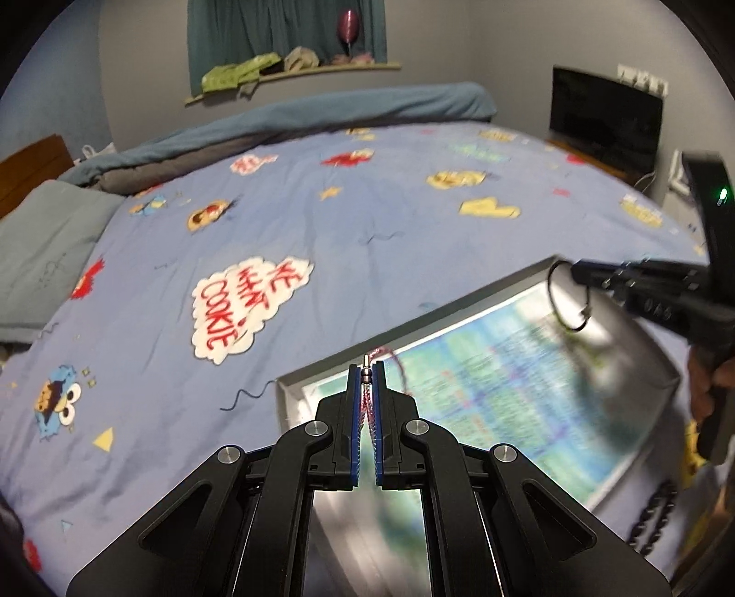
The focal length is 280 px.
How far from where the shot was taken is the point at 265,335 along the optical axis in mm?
253

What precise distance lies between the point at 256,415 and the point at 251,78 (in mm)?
2092

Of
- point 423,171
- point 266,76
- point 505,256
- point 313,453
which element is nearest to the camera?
point 313,453

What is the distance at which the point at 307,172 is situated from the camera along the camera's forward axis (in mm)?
577

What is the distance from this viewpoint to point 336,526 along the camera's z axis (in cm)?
13.6

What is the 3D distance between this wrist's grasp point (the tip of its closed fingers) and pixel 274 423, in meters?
0.11

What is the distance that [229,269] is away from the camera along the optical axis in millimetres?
333

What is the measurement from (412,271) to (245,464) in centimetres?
26.7

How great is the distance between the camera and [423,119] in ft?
3.02

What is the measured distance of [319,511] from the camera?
14.4 cm

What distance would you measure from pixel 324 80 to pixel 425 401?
221.1cm

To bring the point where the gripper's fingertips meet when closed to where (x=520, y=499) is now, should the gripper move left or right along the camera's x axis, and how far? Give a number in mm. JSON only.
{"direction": "right", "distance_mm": 33}

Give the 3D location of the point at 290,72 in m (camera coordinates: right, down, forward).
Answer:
(-0.554, -1.650, 1.469)

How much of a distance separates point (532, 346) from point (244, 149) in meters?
0.99

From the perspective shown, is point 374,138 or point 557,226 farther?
point 374,138

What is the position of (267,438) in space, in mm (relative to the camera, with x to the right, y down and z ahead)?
(-74, 100, 184)

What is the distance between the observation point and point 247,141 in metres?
0.79

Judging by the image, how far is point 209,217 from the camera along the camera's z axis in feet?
1.52

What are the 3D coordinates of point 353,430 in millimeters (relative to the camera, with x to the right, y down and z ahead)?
(-4, 36, 75)

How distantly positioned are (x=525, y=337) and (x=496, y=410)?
7.6 centimetres

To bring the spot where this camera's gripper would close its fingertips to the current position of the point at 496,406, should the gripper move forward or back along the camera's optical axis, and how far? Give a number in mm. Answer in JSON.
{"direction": "forward", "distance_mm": 54}

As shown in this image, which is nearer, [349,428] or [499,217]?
[349,428]

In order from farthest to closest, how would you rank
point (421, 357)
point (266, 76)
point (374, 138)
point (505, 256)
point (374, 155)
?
point (266, 76), point (374, 138), point (374, 155), point (505, 256), point (421, 357)

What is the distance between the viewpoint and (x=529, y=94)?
1.26 metres

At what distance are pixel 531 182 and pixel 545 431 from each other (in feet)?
1.68

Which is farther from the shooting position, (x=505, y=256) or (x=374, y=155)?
(x=374, y=155)

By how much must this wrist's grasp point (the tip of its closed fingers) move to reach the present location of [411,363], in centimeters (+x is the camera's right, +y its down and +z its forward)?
(3.5, 1.2, 8.6)
